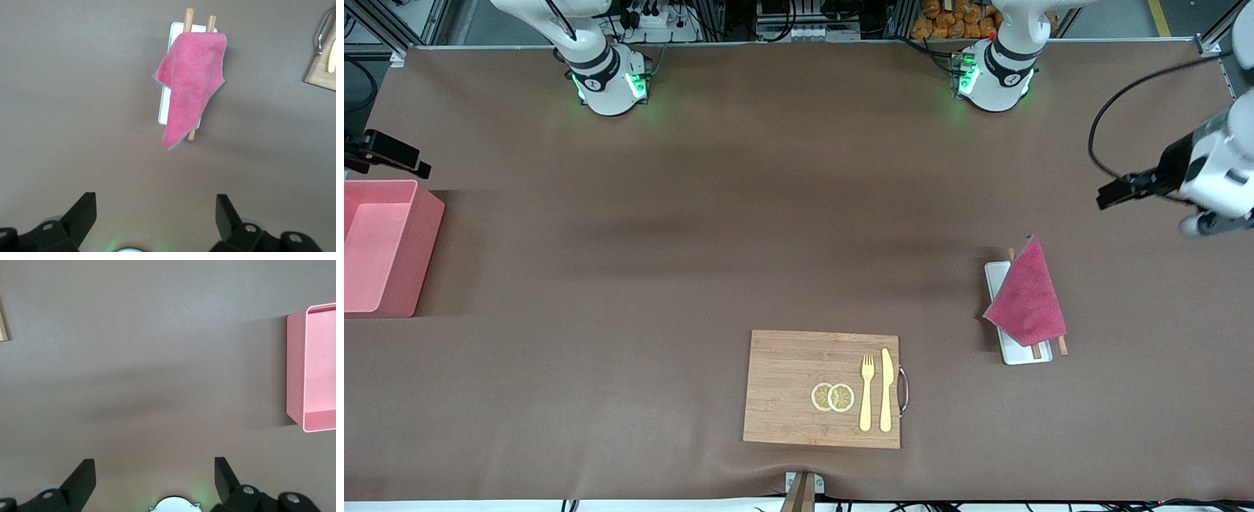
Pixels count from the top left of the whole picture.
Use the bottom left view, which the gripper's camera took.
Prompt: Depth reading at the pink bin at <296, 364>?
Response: 21.2 inches

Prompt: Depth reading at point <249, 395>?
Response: 24.5 inches

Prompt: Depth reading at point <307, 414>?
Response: 24.2 inches

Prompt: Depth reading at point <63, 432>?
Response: 26.4 inches

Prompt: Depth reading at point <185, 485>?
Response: 27.8 inches

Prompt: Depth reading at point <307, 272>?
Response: 21.1 inches

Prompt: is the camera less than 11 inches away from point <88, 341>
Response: No

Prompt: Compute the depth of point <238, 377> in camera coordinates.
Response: 24.0 inches

